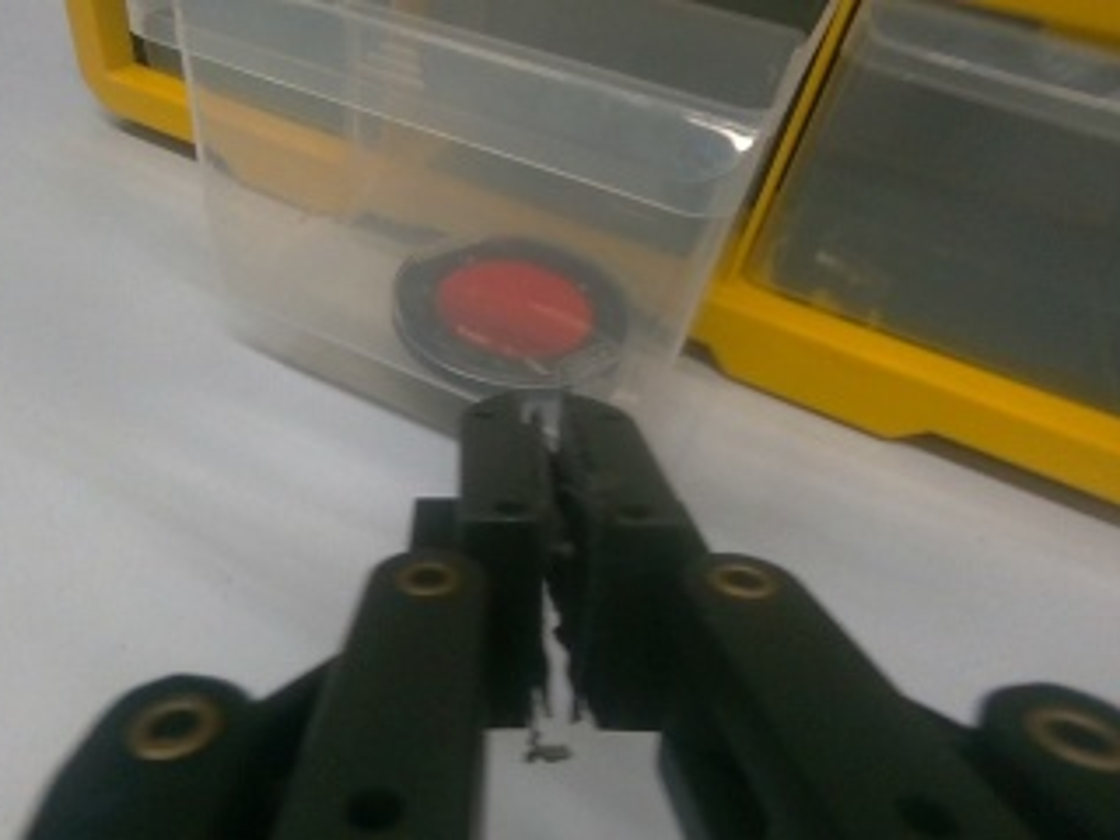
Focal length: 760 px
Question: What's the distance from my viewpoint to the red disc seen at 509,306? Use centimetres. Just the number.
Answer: 16.2

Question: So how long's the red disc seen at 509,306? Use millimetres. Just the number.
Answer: 33

